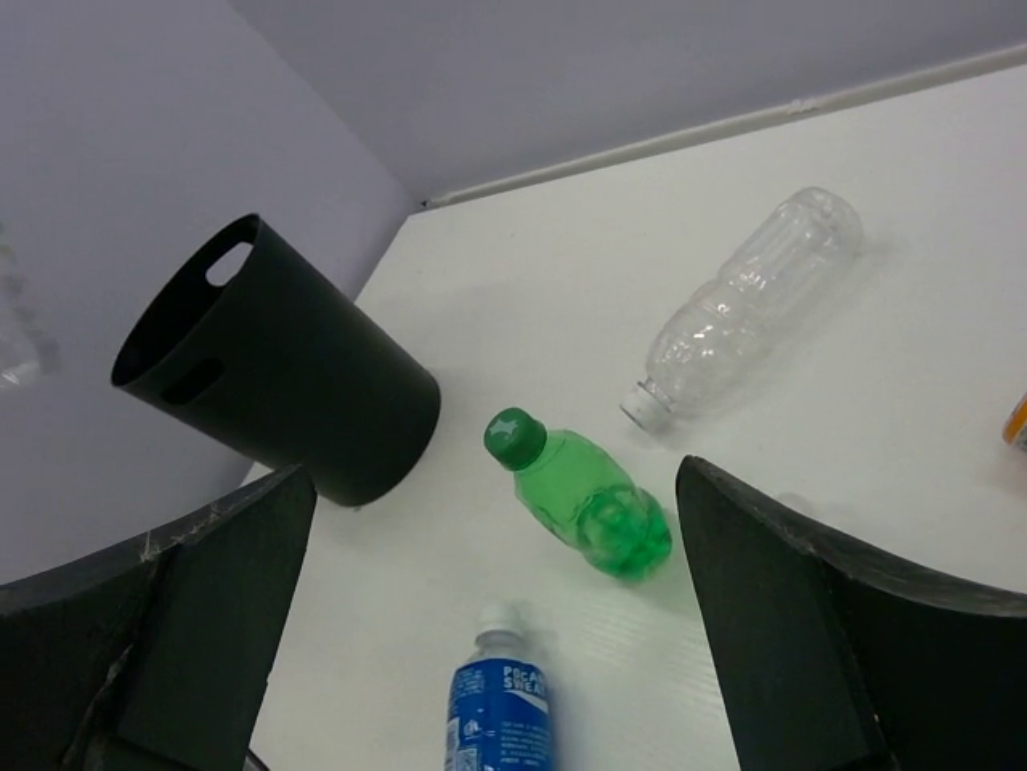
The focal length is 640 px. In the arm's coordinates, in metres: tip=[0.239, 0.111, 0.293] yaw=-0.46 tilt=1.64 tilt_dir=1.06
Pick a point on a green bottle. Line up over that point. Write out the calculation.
Green bottle: pixel (594, 500)
Going straight down, the gripper lands at: (826, 754)
Gap right in the image ≈ -0.062 m
Gap up in the image ≈ 0.118 m
Image right, in the arm's axes = (cos(yaw), sin(yaw)) = (cos(-0.46), sin(-0.46)) = (0.896, -0.444)
Image up, in the arm's axes = (-sin(yaw), cos(yaw)) = (0.444, 0.896)
Move = gap right · image right + gap up · image up = -0.062 · (0.896, -0.444) + 0.118 · (0.444, 0.896) = (-0.003, 0.133) m
New position = tip + move = (0.239, 0.111) + (-0.003, 0.133) = (0.236, 0.244) m
Distance to move = √((-0.003)² + 0.133²) = 0.133 m
Lined up already (within 0.02 m)? 0.133 ≥ 0.02, so no
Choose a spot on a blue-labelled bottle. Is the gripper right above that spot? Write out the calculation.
Blue-labelled bottle: pixel (501, 707)
Going straight down, the gripper lands at: (826, 754)
Gap right in the image ≈ -0.160 m
Gap up in the image ≈ 0.038 m
Image right, in the arm's axes = (cos(yaw), sin(yaw)) = (cos(-0.46), sin(-0.46)) = (0.896, -0.444)
Image up, in the arm's axes = (-sin(yaw), cos(yaw)) = (0.444, 0.896)
Move = gap right · image right + gap up · image up = -0.160 · (0.896, -0.444) + 0.038 · (0.444, 0.896) = (-0.126, 0.105) m
New position = tip + move = (0.239, 0.111) + (-0.126, 0.105) = (0.113, 0.216) m
Distance to move = √((-0.126)² + 0.105²) = 0.164 m
Lined up (within 0.02 m)? 0.164 ≥ 0.02, so no
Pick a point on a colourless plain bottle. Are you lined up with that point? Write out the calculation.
Colourless plain bottle: pixel (738, 314)
Going straight down, the gripper lands at: (826, 754)
Gap right in the image ≈ 0.042 m, ignoring height (the point only appears left of the landing spot because of the viewpoint)
Gap up in the image ≈ 0.255 m
Image right, in the arm's axes = (cos(yaw), sin(yaw)) = (cos(-0.46), sin(-0.46)) = (0.896, -0.444)
Image up, in the arm's axes = (-sin(yaw), cos(yaw)) = (0.444, 0.896)
Move = gap right · image right + gap up · image up = 0.042 · (0.896, -0.444) + 0.255 · (0.444, 0.896) = (0.151, 0.210) m
New position = tip + move = (0.239, 0.111) + (0.151, 0.210) = (0.390, 0.321) m
Distance to move = √(0.151² + 0.210²) = 0.259 m
Lined up (within 0.02 m)? 0.259 ≥ 0.02, so no
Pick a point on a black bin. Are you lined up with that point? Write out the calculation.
Black bin: pixel (275, 378)
Going straight down, the gripper lands at: (826, 754)
Gap right in the image ≈ -0.303 m
Gap up in the image ≈ 0.290 m
Image right, in the arm's axes = (cos(yaw), sin(yaw)) = (cos(-0.46), sin(-0.46)) = (0.896, -0.444)
Image up, in the arm's axes = (-sin(yaw), cos(yaw)) = (0.444, 0.896)
Move = gap right · image right + gap up · image up = -0.303 · (0.896, -0.444) + 0.290 · (0.444, 0.896) = (-0.143, 0.394) m
New position = tip + move = (0.239, 0.111) + (-0.143, 0.394) = (0.096, 0.505) m
Distance to move = √((-0.143)² + 0.394²) = 0.419 m
Lined up (within 0.02 m)? 0.419 ≥ 0.02, so no
